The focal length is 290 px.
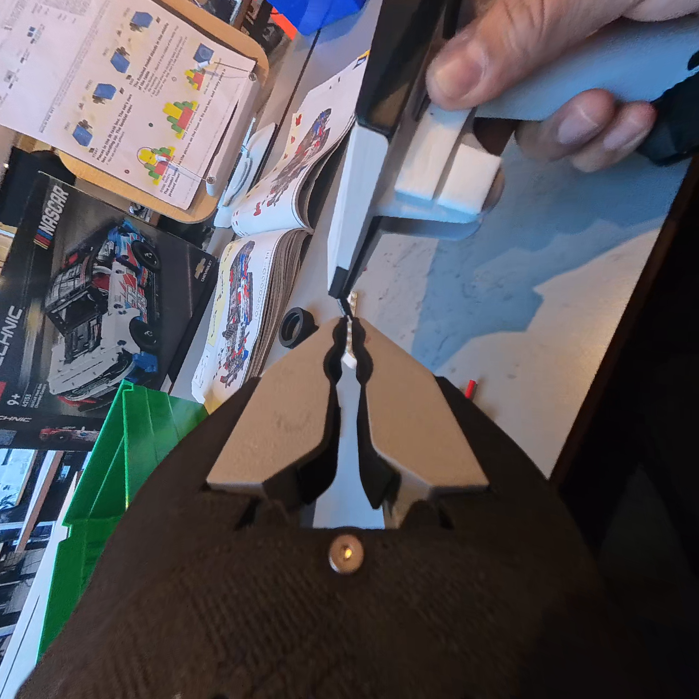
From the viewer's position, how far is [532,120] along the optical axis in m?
0.12

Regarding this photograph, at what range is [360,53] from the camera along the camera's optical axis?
399 mm

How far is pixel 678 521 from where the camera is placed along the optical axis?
0.13 m

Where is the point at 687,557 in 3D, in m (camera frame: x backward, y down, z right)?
(-0.133, 0.094, 0.153)

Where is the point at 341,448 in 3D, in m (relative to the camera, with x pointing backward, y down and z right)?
(-0.221, 0.075, -0.006)

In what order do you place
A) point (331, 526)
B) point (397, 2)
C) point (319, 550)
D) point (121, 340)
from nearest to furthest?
point (319, 550)
point (397, 2)
point (331, 526)
point (121, 340)

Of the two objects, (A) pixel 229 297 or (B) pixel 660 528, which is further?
(A) pixel 229 297

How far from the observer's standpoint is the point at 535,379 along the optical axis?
0.474 ft

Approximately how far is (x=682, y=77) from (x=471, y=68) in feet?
0.25

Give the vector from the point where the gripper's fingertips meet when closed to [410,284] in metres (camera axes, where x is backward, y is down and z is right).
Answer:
(-0.067, -0.033, 0.046)

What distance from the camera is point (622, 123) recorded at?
0.354 feet

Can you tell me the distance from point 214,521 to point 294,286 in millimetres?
305

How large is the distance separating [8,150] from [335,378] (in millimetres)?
7316

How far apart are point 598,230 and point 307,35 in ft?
2.52

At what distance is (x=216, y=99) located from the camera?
0.49m

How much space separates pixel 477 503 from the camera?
6.1 centimetres

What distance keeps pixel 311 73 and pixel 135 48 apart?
27.9 centimetres

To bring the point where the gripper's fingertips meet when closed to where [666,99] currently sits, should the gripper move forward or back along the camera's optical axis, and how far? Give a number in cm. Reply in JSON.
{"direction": "back", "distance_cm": 4.8}

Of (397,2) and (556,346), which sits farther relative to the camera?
(556,346)

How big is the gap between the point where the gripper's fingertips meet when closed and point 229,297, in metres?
0.32

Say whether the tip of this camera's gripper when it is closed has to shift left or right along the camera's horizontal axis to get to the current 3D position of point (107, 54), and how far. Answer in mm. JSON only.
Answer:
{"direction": "left", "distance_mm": 381}

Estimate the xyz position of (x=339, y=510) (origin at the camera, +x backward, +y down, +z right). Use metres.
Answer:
(-0.206, 0.113, -0.007)

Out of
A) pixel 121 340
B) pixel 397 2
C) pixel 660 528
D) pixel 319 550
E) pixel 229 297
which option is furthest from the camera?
pixel 121 340

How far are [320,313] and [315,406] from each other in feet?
0.70

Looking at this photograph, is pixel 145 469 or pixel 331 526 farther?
pixel 145 469

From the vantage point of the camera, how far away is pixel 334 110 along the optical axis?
40.2 cm

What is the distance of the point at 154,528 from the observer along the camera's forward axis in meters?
0.06
